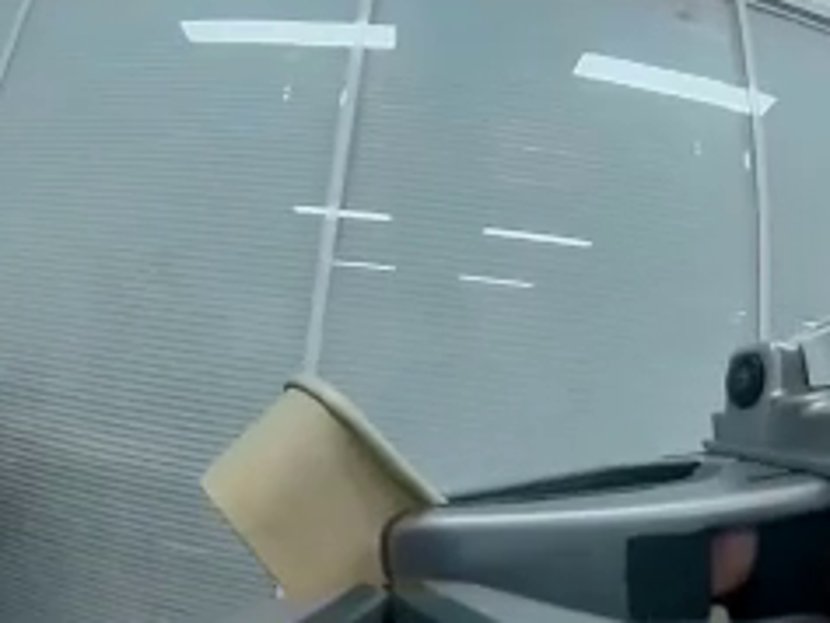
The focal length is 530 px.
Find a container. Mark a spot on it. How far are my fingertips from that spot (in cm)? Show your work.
Where the fingertips would meet: at (411, 557), depth ≈ 11.0 cm
Container: at (302, 484), depth ≈ 13.5 cm
Ahead = object depth − fingertip depth = 13.5 − 11.0 = 2.5 cm
Right of the fingertips ≈ -2.7 cm
Down from the fingertips ≈ -0.8 cm
Straight-line distance = √(ahead² + right² + down²) = √(2.5² + (-2.7)² + (-0.8)²) = 3.8 cm
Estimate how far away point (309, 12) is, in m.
1.30
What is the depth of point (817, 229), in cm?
116.8
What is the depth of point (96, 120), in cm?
129.0
